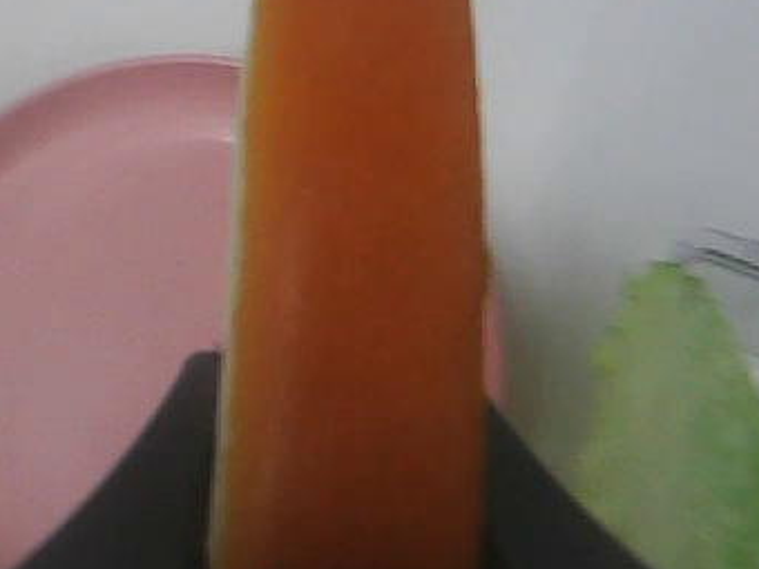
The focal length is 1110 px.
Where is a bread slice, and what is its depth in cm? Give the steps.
Pixel: (347, 503)
Endpoints: (234, 299), (481, 314)
Apparent size = √((481 - 234)² + (314 - 299)²) = 247 px
Actual size ≈ 1.8 cm
Depth = focal length · actual size / apparent size = 1110 · 1.8 / 247 = 8.1 cm
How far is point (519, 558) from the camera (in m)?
0.079
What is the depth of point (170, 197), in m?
0.389
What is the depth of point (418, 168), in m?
0.082
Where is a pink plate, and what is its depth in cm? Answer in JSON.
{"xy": [47, 280], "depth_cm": 37.7}
